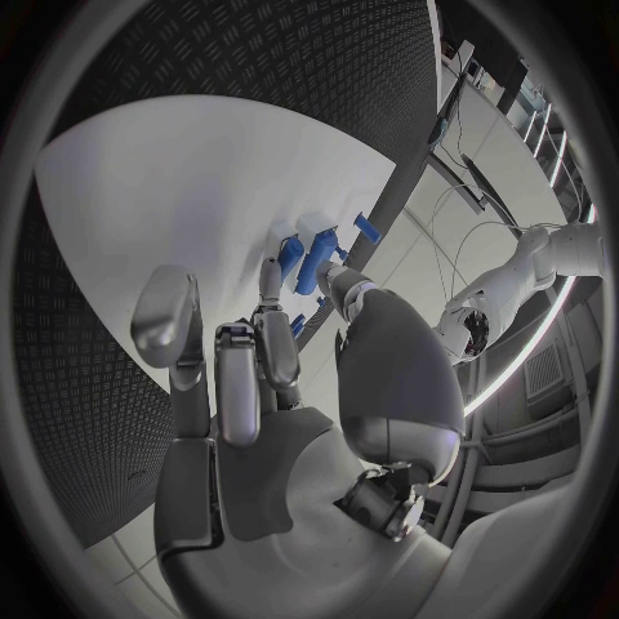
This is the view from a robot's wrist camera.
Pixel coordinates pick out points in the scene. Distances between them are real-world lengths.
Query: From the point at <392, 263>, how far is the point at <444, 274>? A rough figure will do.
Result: 536 mm
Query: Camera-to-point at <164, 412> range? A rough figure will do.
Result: 138 mm
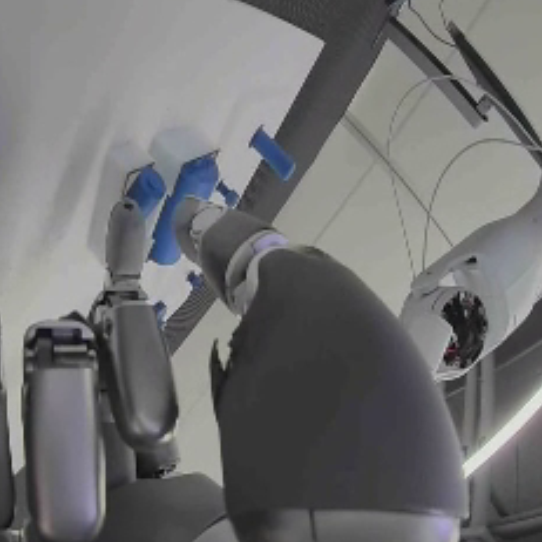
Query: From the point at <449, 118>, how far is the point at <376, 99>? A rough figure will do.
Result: 375 mm
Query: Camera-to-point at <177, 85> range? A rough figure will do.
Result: 138 mm
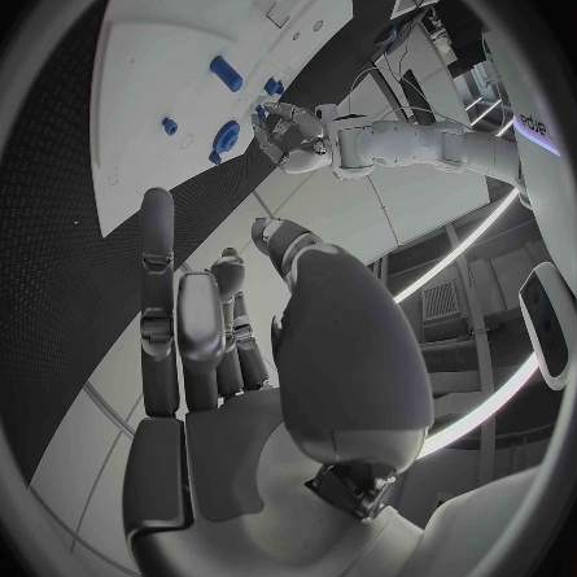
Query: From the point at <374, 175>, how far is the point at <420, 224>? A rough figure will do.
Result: 567 mm
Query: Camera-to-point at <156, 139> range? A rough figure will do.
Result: 138 mm
